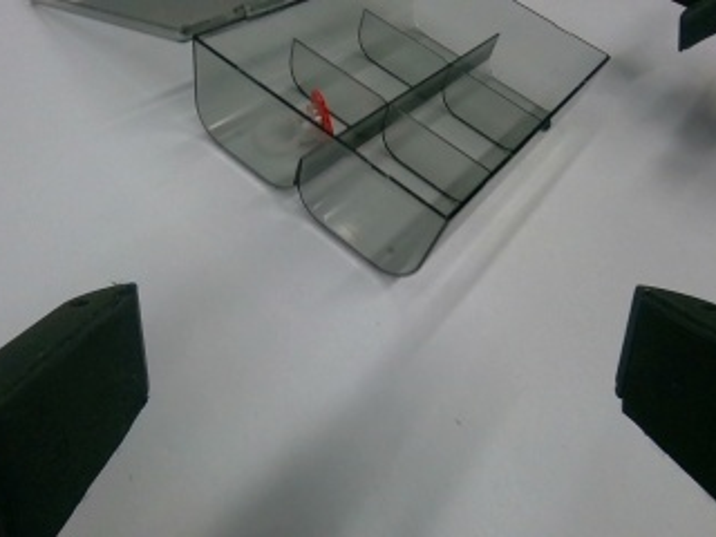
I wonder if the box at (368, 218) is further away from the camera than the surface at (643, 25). Nope.
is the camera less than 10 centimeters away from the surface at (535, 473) Nope.
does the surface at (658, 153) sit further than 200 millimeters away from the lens Yep.
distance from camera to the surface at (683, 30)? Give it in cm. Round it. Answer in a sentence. The camera is separated from the surface at (683, 30) by 32 centimeters.
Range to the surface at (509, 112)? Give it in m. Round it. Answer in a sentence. Along the camera's viewing axis, the surface at (509, 112) is 0.25 meters out.
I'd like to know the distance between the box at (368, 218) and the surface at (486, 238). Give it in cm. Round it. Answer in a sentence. The vector from the box at (368, 218) to the surface at (486, 238) has a length of 7 centimeters.
